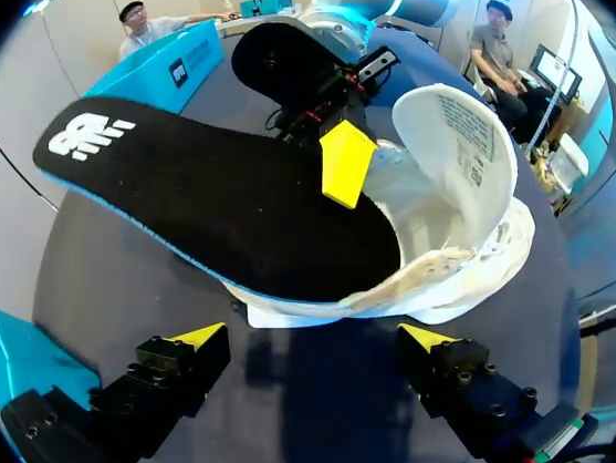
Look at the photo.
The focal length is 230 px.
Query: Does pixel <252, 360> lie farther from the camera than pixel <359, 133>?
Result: Yes.
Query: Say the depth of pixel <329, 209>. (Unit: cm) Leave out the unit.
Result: 11.9
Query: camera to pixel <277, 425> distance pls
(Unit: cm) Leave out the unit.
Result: 14.4
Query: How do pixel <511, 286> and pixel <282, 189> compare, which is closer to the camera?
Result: pixel <282, 189>
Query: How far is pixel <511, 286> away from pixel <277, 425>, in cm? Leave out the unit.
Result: 27.3
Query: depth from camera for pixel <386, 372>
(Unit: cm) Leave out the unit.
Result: 16.1
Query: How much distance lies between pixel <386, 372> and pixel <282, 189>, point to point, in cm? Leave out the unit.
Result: 16.5
